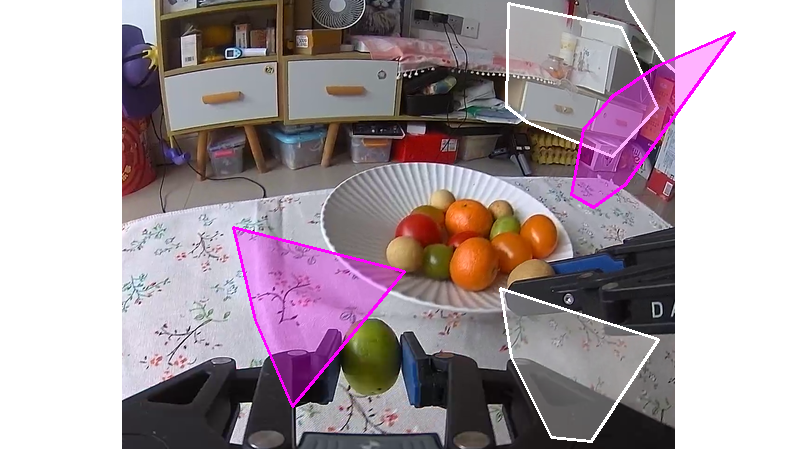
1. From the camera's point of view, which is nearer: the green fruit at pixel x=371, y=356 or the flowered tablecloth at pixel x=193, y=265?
green fruit
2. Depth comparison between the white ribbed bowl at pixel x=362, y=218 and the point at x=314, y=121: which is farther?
point at x=314, y=121
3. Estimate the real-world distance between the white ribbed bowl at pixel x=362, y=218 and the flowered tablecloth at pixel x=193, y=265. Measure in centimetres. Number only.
15.2
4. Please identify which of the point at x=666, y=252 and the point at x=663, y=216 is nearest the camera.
point at x=666, y=252
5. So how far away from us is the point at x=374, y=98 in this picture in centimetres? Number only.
109.8
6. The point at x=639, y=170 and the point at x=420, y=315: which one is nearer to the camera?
point at x=420, y=315
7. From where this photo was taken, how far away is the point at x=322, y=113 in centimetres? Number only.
106.4
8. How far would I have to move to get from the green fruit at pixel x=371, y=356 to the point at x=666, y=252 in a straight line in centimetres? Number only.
16.1
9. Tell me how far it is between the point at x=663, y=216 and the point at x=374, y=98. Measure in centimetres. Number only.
141.3
